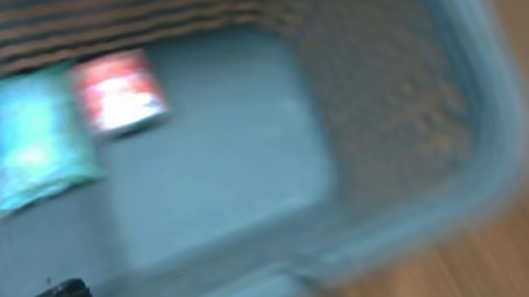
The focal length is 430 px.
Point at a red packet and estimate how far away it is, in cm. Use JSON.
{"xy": [120, 92], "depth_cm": 41.5}
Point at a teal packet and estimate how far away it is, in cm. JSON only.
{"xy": [25, 143], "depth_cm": 38.1}
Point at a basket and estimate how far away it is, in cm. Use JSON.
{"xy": [452, 137], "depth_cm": 30.3}
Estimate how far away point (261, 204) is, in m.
0.458
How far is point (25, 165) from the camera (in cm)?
37.7
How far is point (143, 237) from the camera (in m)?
0.415
